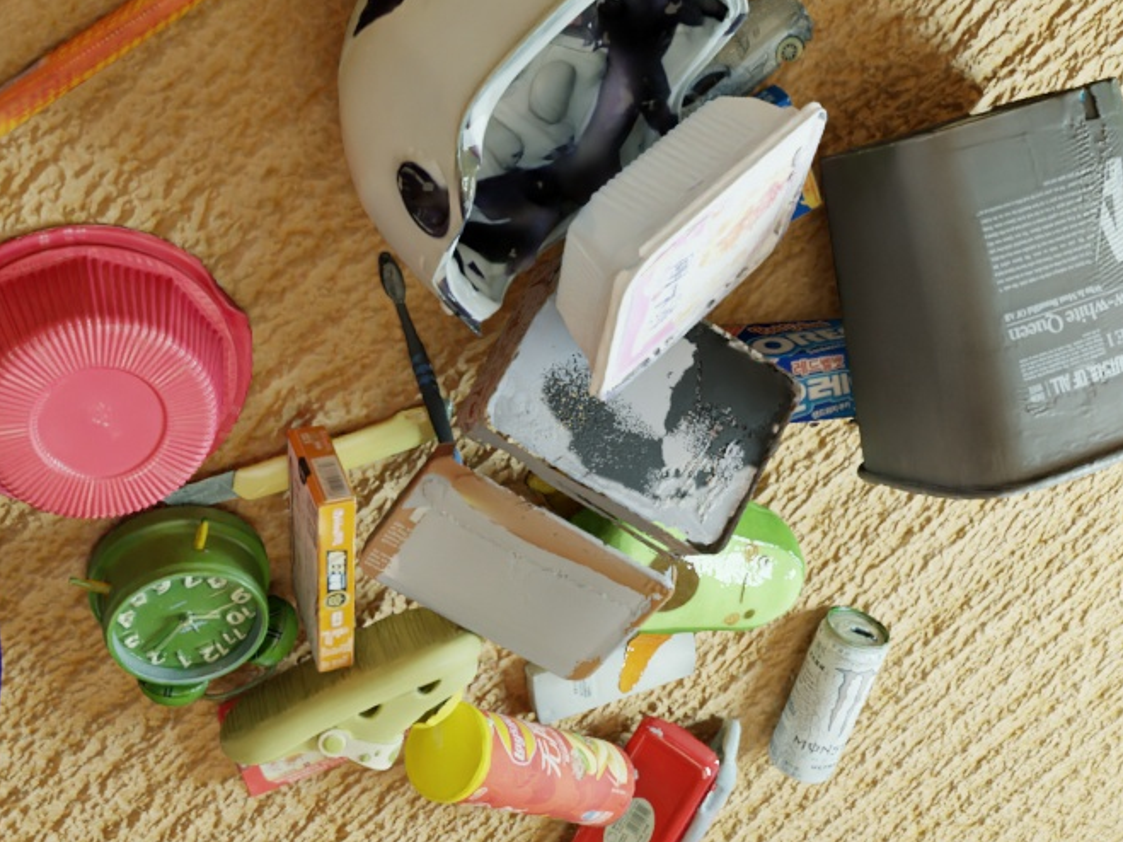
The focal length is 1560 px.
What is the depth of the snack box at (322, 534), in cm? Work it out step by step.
Opposite edges: (317, 425), (328, 671)
True size parallel to the image plane ≈ 15.7 cm
Size in pixels = √((328 − 317)² + (671 − 425)²) = 246 px
Distance = focal length × true size / size in pixels = 1560 × 15.7 / 246 = 99.6 cm
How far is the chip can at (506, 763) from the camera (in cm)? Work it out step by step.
Opposite edges: (405, 738), (629, 803)
True size parallel to the image plane ≈ 17.3 cm
Size in pixels = √((629 − 405)² + (803 − 738)²) = 233 px
Distance = focal length × true size / size in pixels = 1560 × 17.3 / 233 = 115.8 cm
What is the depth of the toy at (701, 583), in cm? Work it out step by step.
Opposite edges: (549, 505), (793, 534)
True size parallel to the image plane ≈ 17.5 cm
Size in pixels = √((793 − 549)² + (534 − 505)²) = 246 px
Distance = focal length × true size / size in pixels = 1560 × 17.5 / 246 = 111.0 cm
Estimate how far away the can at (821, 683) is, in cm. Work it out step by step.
Opposite edges: (863, 612), (792, 777)
True size parallel to the image plane ≈ 14.8 cm
Size in pixels = √((863 − 792)² + (777 − 612)²) = 180 px
Distance = focal length × true size / size in pixels = 1560 × 14.8 / 180 = 128.3 cm
